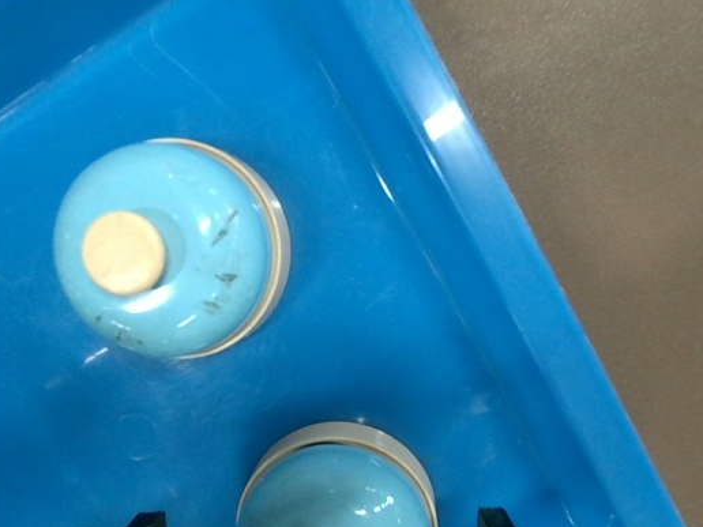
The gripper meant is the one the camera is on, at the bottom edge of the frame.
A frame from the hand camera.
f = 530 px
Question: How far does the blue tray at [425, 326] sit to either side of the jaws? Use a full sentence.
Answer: For the fingers to line up with the blue tray, the hand should shift 3.2 cm to the right.

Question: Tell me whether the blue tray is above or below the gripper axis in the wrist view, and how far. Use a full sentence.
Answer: The TCP, moving up or down in the tool frame to center on the blue tray, needs to go 6.0 cm up.

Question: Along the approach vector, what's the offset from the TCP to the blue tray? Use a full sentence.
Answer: Ignoring sideways offset, the blue tray is ahead of the fingertips along the gripper's pointing direction by 0.9 cm.

